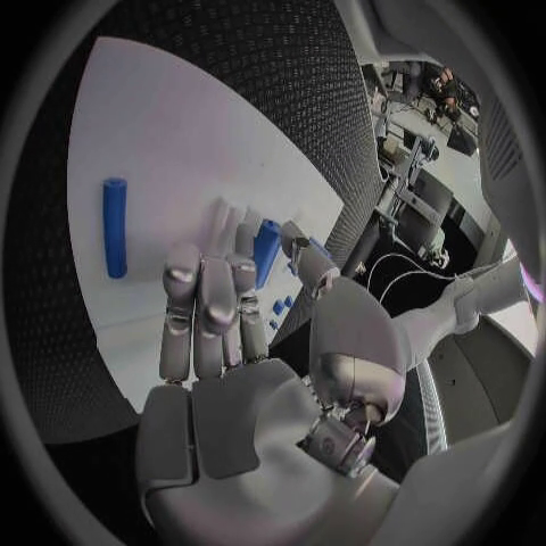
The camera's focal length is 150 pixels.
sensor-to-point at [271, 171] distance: 13.3 centimeters
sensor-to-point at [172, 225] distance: 9.8 centimeters
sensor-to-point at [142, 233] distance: 8.5 centimeters
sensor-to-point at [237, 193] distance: 12.3 centimeters
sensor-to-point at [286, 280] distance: 27.4 centimeters
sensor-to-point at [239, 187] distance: 12.1 centimeters
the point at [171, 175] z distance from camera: 8.0 centimeters
